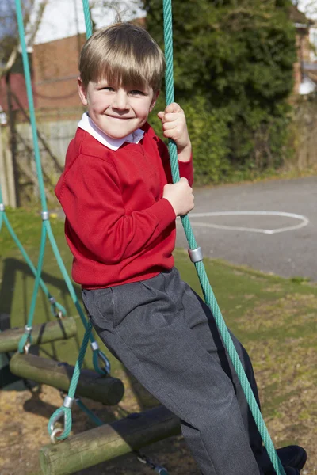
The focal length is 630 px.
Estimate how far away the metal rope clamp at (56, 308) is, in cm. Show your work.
Edges: (50, 297), (62, 317)
Physical size: about 13.9 cm
Size in pixels = sqrt((62 - 50)^2 + (317 - 297)^2) = 23 px
Distance from the camera = focal length * physical size / size in pixels = 630 * 13.9 / 23 = 380.7 cm
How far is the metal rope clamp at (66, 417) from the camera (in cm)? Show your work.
Edges: (66, 395), (62, 440)
Physical size: about 17.3 cm
Size in pixels = sqrt((66 - 62)^2 + (440 - 395)^2) = 45 px
Distance from the camera = focal length * physical size / size in pixels = 630 * 17.3 / 45 = 242.2 cm
